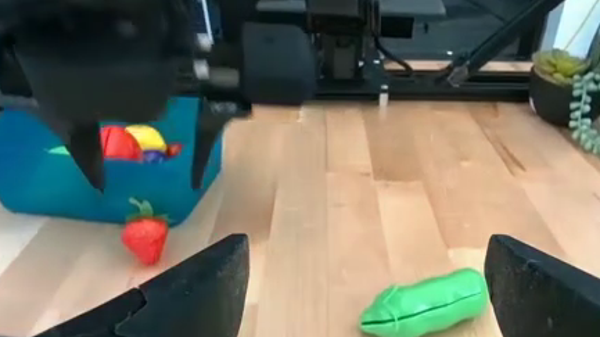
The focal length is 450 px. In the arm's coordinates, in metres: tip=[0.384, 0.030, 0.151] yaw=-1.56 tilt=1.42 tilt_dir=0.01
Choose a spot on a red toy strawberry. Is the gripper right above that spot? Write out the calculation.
Red toy strawberry: pixel (146, 232)
Spot straight below the gripper: below the picture
Offset right in the picture ~ -0.141 m
Offset up in the picture ~ 0.175 m
Picture right, in the arm's axes = (cos(yaw), sin(yaw)) = (cos(-1.56), sin(-1.56)) = (0.011, -1.000)
Picture up, in the arm's axes = (-sin(yaw), cos(yaw)) = (1.000, 0.011)
Move = offset right * picture right + offset up * picture up = -0.141 * (0.011, -1.000) + 0.175 * (1.000, 0.011) = (0.173, 0.143) m
Goal = tip + move = (0.384, 0.030) + (0.173, 0.143) = (0.557, 0.173) m
Length of the move = sqrt(0.173**2 + 0.143**2) = 0.224 m
Lined up (within 0.02 m)? 0.224 >= 0.02, so no
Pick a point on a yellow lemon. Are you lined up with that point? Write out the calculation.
Yellow lemon: pixel (151, 146)
Spot straight below the gripper: below the picture
Offset right in the picture ~ -0.176 m
Offset up in the picture ~ 0.292 m
Picture right, in the arm's axes = (cos(yaw), sin(yaw)) = (cos(-1.56), sin(-1.56)) = (0.011, -1.000)
Picture up, in the arm's axes = (-sin(yaw), cos(yaw)) = (1.000, 0.011)
Move = offset right * picture right + offset up * picture up = -0.176 * (0.011, -1.000) + 0.292 * (1.000, 0.011) = (0.290, 0.179) m
Goal = tip + move = (0.384, 0.030) + (0.290, 0.179) = (0.674, 0.209) m
Length of the move = sqrt(0.290**2 + 0.179**2) = 0.341 m
Lined up (within 0.02 m)? 0.341 >= 0.02, so no
